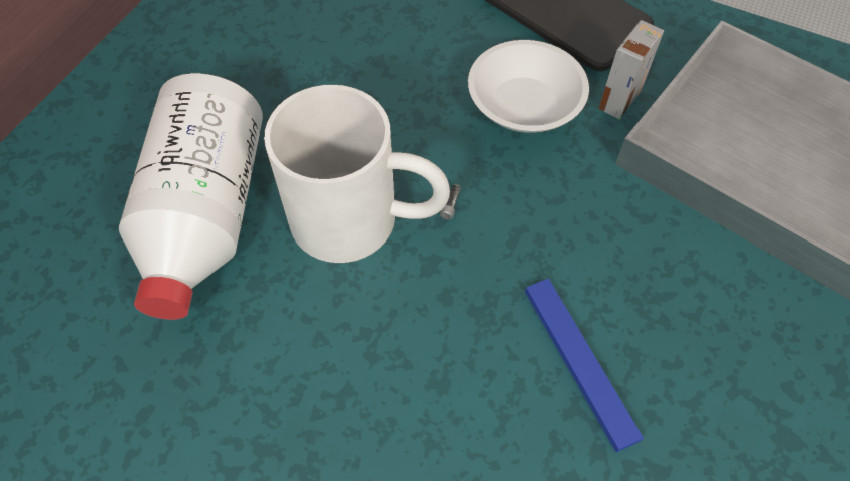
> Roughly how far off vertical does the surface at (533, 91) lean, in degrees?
90°
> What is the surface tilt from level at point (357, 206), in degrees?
90°
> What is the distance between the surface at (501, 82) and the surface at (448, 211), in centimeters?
12.4cm
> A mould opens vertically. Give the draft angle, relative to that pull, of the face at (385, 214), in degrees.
0°
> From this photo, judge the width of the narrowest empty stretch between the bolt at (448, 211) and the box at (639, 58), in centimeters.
12.8cm
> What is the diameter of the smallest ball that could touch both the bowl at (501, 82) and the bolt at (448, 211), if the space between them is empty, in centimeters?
5.1cm
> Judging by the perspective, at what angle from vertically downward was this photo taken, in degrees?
30°
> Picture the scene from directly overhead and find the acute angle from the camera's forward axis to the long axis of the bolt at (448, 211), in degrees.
18°
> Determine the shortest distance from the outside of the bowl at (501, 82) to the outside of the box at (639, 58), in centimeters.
1.2cm
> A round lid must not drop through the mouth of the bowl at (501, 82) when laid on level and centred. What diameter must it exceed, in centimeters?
7.7cm
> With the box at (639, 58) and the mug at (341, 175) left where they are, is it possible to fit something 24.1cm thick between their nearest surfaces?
no
